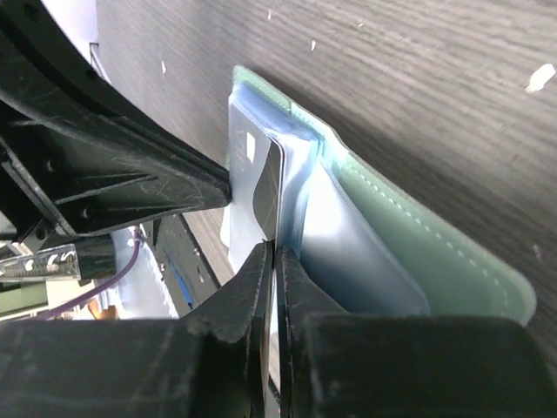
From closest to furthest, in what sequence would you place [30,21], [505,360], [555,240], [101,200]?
[505,360]
[555,240]
[30,21]
[101,200]

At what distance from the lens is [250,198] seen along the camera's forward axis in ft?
0.533

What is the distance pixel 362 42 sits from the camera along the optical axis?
11.8 cm

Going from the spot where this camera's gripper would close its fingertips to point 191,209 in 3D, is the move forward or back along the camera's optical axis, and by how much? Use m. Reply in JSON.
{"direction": "forward", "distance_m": 0.038}

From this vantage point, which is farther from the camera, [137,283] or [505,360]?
[137,283]

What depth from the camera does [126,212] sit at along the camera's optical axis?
0.624 feet

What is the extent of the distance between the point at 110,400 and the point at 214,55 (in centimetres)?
21.0

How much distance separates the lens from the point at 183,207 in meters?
0.186

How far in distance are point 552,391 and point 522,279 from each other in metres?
0.065

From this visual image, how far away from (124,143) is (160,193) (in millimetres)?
30

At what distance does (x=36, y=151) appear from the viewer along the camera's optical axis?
163 millimetres

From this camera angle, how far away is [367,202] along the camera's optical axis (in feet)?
0.391

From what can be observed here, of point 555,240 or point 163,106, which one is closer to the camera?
point 555,240

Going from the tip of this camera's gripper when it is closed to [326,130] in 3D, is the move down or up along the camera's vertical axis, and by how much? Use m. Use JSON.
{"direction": "up", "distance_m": 0.045}

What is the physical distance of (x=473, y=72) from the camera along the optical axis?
3.52 inches

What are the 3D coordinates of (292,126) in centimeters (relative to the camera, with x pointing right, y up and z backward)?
(0.5, 3.0, -13.6)

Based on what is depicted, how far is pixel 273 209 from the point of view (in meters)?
0.142

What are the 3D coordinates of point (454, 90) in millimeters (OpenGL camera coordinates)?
(44, 30, -94)

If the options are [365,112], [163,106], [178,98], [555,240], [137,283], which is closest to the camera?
[555,240]

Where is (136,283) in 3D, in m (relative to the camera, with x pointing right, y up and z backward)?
(-0.208, -0.109, -0.550)

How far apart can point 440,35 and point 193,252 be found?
250 millimetres

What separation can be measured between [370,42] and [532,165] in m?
0.060

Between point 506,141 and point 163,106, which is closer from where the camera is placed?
point 506,141

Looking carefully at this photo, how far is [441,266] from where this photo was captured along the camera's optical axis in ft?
0.333

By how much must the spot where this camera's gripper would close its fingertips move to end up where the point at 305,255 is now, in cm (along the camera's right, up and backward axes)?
(1.2, 0.0, 1.2)

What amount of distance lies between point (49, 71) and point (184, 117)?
0.118 metres

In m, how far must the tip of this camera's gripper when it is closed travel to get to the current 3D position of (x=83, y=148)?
0.096
